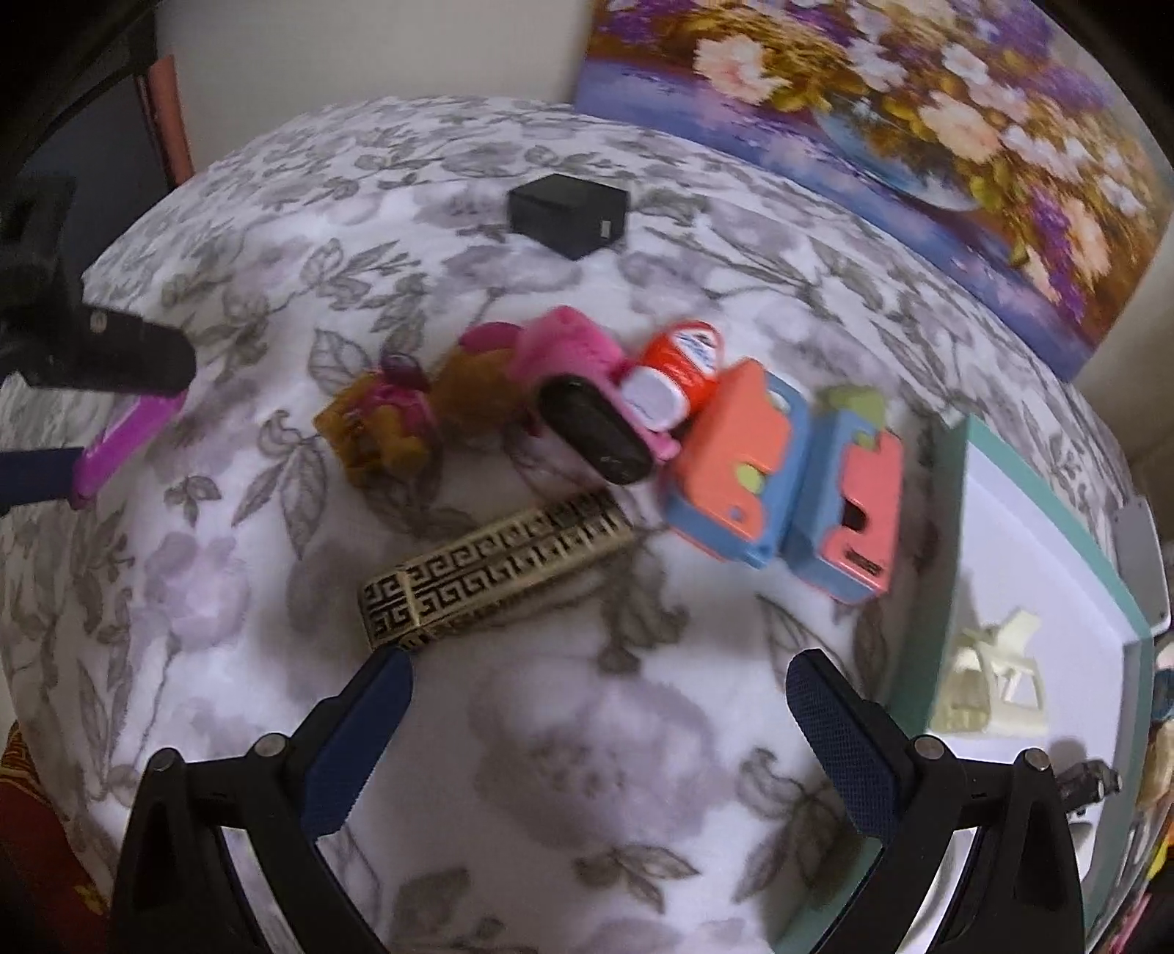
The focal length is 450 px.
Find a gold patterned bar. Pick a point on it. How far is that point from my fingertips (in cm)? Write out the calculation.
Where the fingertips would meet: pixel (598, 642), depth ~ 12.9 cm
Gold patterned bar: pixel (434, 594), depth ~ 11.7 cm
Forward = object depth - fingertip depth = 11.7 - 12.9 = -1.2 cm
Right of the fingertips ~ -4.5 cm
Down from the fingertips ~ -1.5 cm
Total distance = sqrt(forward**2 + right**2 + down**2) = sqrt((-1.2)**2 + (-4.5)**2 + (-1.5)**2) = 4.9 cm
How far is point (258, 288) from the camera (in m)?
0.179
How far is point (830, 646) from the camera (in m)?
0.134
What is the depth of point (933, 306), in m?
0.239
